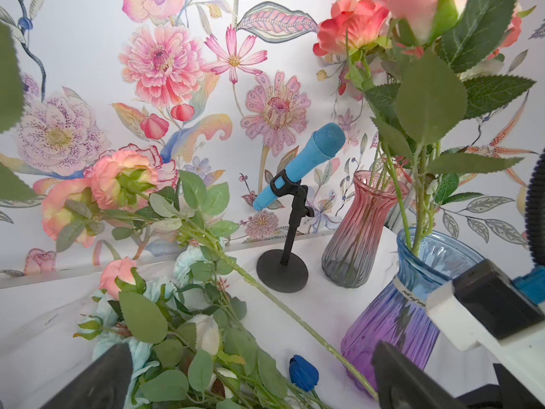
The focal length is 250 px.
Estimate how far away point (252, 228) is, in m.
0.619
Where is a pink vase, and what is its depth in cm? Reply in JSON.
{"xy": [349, 255], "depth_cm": 50.4}
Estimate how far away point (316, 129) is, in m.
0.548
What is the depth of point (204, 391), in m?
0.281
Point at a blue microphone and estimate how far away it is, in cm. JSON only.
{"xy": [326, 141], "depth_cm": 37.4}
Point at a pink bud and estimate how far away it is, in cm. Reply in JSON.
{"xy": [183, 112], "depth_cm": 42.7}
